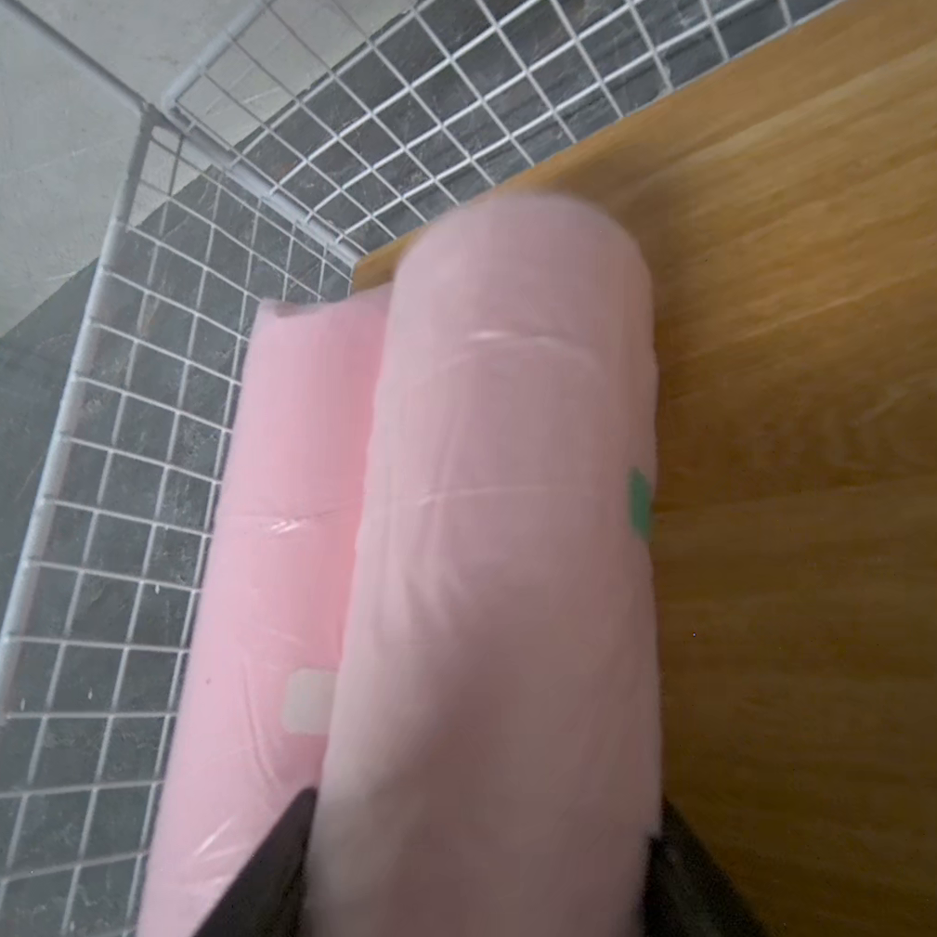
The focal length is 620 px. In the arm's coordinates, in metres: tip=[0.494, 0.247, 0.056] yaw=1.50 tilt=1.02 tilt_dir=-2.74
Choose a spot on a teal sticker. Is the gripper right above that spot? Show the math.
Teal sticker: at (640, 484)
Where the gripper would land: (490, 815)
Offset right in the picture ≈ 0.029 m
Offset up in the picture ≈ 0.044 m
Picture right, in the arm's axes = (cos(yaw), sin(yaw)) = (cos(1.50), sin(1.50)) = (0.071, 0.997)
Picture up, in the arm's axes = (-sin(yaw), cos(yaw)) = (-0.997, 0.071)
Move = offset right · picture right + offset up · picture up = 0.029 · (0.071, 0.997) + 0.044 · (-0.997, 0.071) = (-0.042, 0.032) m
Target = tip + move = (0.494, 0.247) + (-0.042, 0.032) = (0.452, 0.279) m
Length of the move = √((-0.042)² + 0.032²) = 0.053 m
Lined up (within 0.02 m)? 0.053 ≥ 0.02, so no
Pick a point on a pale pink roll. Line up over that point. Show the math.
Pale pink roll: at (491, 777)
Where the gripper would land: (490, 815)
Offset right in the picture ≈ 0.016 m
Offset up in the picture ≈ 0.006 m
Picture right, in the arm's axes = (cos(yaw), sin(yaw)) = (cos(1.50), sin(1.50)) = (0.071, 0.997)
Picture up, in the arm's axes = (-sin(yaw), cos(yaw)) = (-0.997, 0.071)
Move = offset right · picture right + offset up · picture up = 0.016 · (0.071, 0.997) + 0.006 · (-0.997, 0.071) = (-0.005, 0.016) m
Target = tip + move = (0.494, 0.247) + (-0.005, 0.016) = (0.489, 0.263) m
Length of the move = √((-0.005)² + 0.016²) = 0.017 m
Lined up before moving (within 0.02 m)? 0.017 < 0.02, so yes
